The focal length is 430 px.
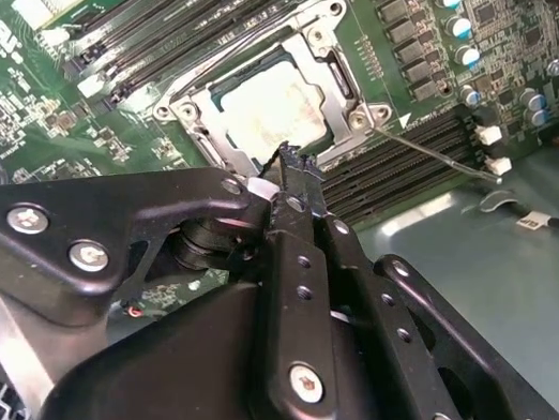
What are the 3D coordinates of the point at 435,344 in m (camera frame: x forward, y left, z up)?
(0.103, -0.037, -0.032)

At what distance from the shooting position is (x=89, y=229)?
7.3 cm

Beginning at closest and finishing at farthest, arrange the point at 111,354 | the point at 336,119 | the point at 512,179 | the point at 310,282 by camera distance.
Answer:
the point at 111,354 → the point at 310,282 → the point at 336,119 → the point at 512,179

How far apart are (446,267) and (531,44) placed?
0.112 meters

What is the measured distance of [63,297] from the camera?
0.064m

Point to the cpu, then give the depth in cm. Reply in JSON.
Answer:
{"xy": [269, 105], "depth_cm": 20.0}

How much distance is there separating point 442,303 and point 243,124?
12.9cm

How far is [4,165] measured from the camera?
217mm

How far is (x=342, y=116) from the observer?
0.206 meters

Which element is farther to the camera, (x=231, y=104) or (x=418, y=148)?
(x=418, y=148)

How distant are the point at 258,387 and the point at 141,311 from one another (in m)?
0.220

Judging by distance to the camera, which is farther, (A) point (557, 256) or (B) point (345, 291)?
(A) point (557, 256)

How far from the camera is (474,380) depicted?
95 mm

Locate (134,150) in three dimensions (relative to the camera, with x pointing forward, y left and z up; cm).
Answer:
(21.7, 7.5, 3.1)

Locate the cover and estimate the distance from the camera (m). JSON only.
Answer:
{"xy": [329, 93], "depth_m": 0.200}

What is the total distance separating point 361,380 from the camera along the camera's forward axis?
0.255 ft

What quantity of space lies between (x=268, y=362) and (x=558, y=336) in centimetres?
14.8

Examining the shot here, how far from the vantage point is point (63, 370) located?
61mm

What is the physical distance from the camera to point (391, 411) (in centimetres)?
7.1
